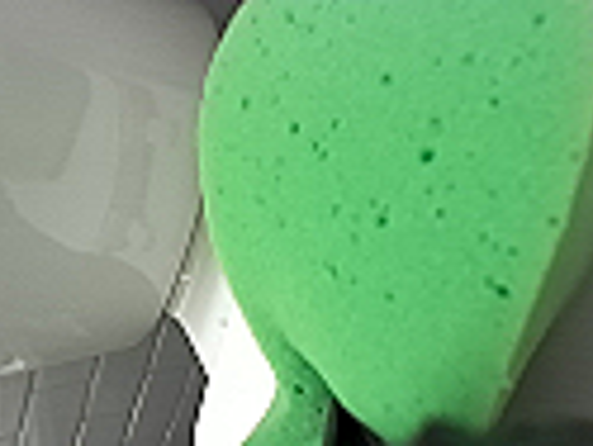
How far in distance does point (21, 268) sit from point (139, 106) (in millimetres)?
139

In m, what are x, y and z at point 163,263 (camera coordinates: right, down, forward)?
(-0.108, 0.033, 0.340)

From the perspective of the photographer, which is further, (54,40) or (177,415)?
(177,415)

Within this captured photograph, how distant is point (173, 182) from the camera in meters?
0.32

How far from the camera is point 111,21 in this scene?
28.4 centimetres

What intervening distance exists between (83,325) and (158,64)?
0.711ft

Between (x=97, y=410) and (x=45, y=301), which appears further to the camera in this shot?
(x=97, y=410)

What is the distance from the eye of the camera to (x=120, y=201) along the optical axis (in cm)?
30.7

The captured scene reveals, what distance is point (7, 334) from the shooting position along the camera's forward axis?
31.4 centimetres

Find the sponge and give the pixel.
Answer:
(396,215)

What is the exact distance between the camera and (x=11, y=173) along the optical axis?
0.27m

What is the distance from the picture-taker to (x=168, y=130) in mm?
308

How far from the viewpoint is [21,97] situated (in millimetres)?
255

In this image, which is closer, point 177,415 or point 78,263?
point 78,263

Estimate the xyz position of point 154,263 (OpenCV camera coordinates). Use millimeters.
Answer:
(-114, 33, 337)

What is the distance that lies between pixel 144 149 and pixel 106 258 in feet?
0.29

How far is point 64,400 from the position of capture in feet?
1.96
